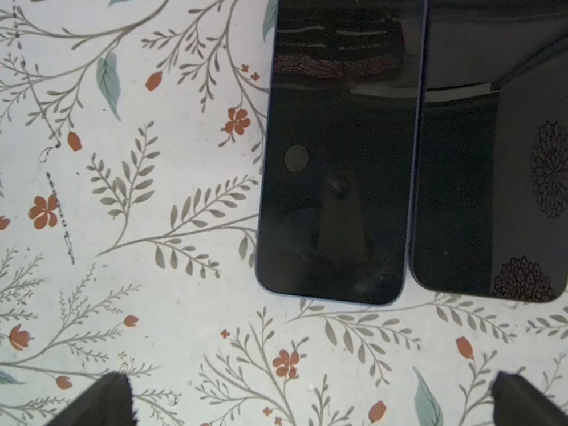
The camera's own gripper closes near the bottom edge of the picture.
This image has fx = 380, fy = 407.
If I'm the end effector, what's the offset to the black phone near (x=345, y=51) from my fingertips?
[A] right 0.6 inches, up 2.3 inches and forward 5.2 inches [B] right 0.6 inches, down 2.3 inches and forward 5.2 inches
A
